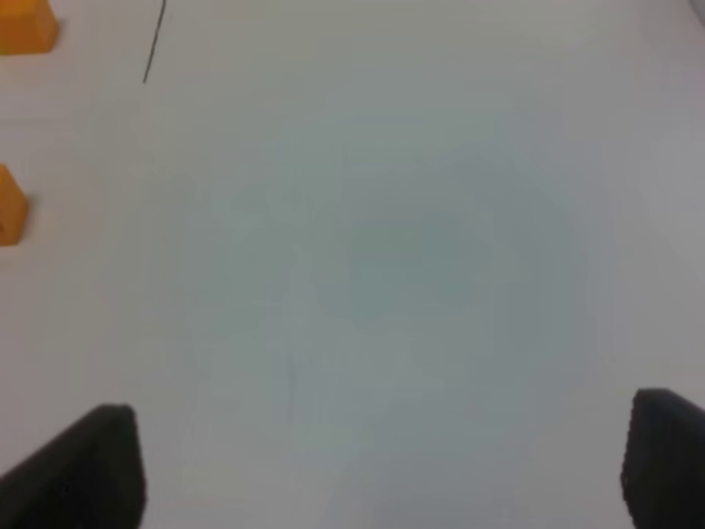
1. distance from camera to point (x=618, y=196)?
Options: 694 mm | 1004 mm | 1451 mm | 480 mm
480 mm
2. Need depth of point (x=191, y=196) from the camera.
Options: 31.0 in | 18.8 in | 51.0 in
18.8 in
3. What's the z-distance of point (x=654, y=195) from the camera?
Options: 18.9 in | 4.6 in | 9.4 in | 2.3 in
18.9 in
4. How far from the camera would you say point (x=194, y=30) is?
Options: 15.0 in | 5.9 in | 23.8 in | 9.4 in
23.8 in
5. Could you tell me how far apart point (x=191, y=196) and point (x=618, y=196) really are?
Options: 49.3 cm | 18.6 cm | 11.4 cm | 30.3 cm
30.3 cm
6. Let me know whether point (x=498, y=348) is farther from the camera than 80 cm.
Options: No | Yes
No
